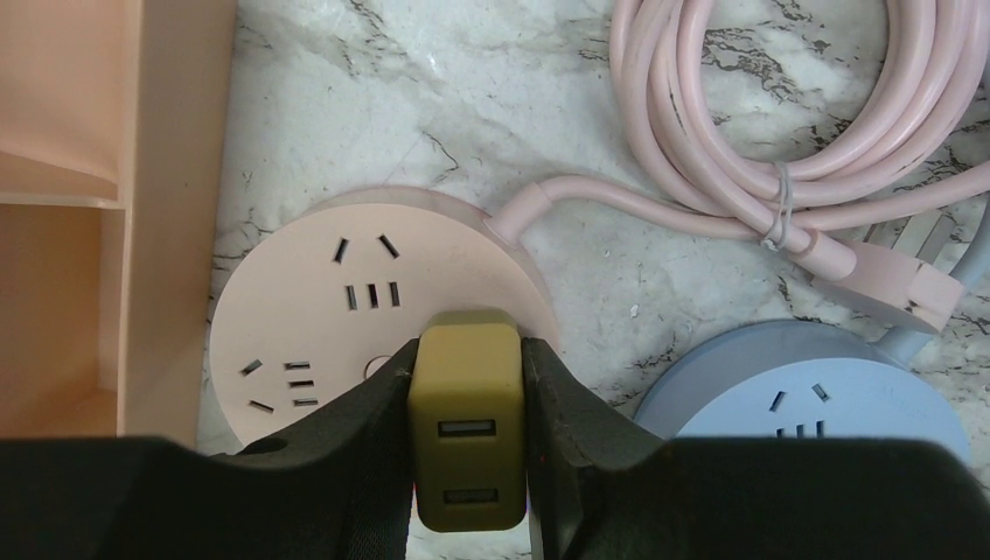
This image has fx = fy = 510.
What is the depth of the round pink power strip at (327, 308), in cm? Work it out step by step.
Actual size ≈ 9.7 cm
Endpoints: (210, 347), (515, 248)
Size in pixels = √((515 - 210)² + (347 - 248)²) = 321 px
Distance = focal length · actual size / size in pixels = 510 · 9.7 / 321 = 15.4 cm
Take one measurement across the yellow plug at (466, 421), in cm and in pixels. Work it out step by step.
Actual size ≈ 5.7 cm
Endpoints: (463, 311), (470, 529)
Size in pixels = √((470 - 463)² + (529 - 311)²) = 218 px
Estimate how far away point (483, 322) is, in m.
0.142
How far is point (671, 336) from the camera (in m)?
0.182
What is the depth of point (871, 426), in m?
0.161
